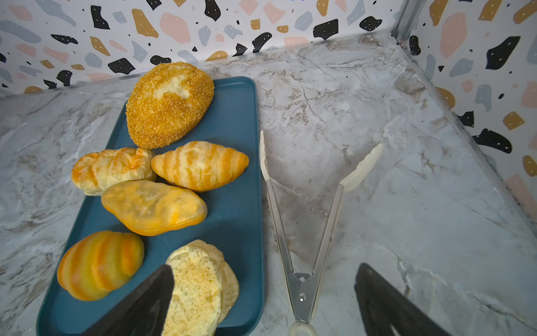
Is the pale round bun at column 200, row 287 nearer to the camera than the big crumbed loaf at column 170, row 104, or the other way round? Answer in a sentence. Of the big crumbed loaf at column 170, row 104 and the pale round bun at column 200, row 287, the lower depth value goes to the pale round bun.
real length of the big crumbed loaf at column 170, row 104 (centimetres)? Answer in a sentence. Lengthwise, the big crumbed loaf at column 170, row 104 comes in at around 14 cm.
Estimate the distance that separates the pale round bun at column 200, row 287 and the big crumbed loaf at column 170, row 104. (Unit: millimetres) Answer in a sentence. The real-world distance between the pale round bun at column 200, row 287 and the big crumbed loaf at column 170, row 104 is approximately 226 mm.
